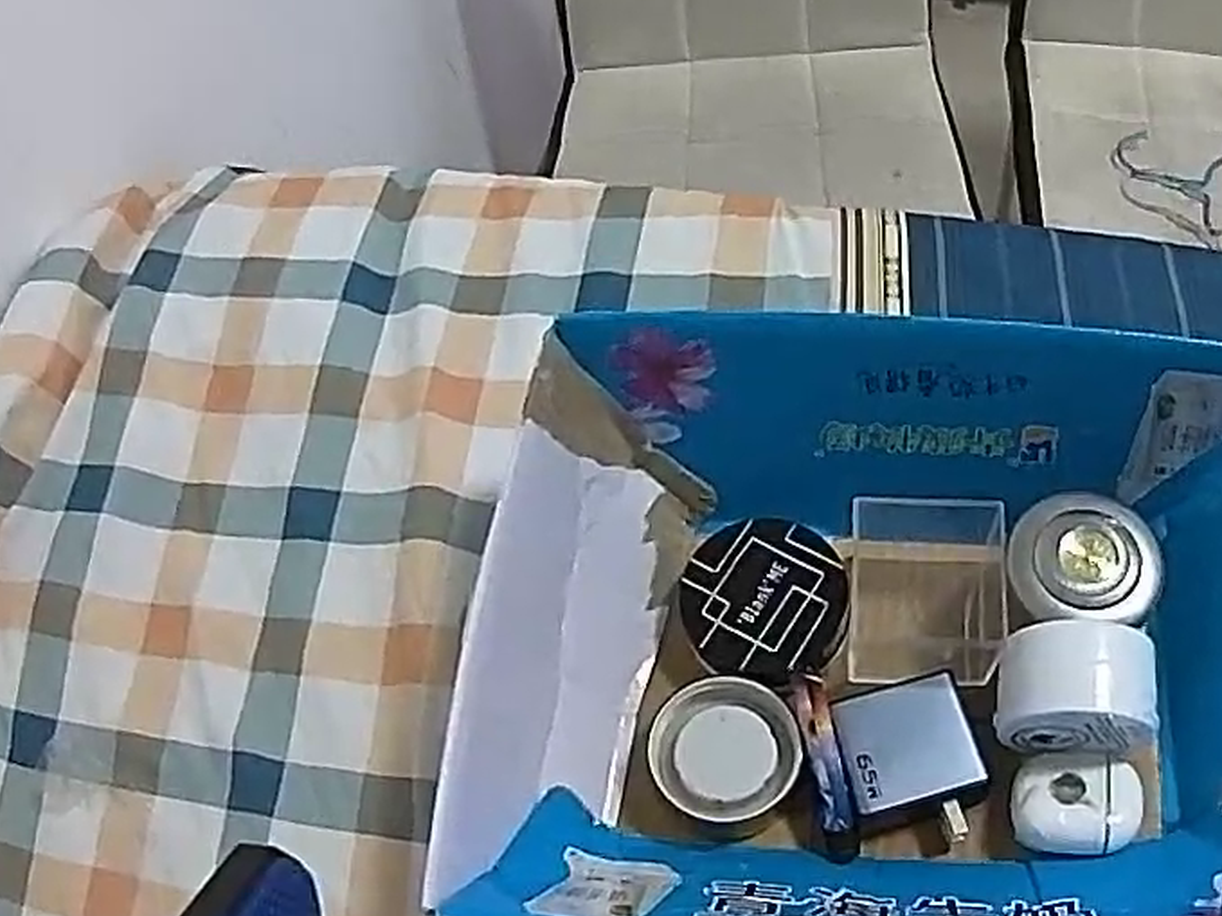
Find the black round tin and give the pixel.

(762, 594)

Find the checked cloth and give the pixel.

(182, 567)

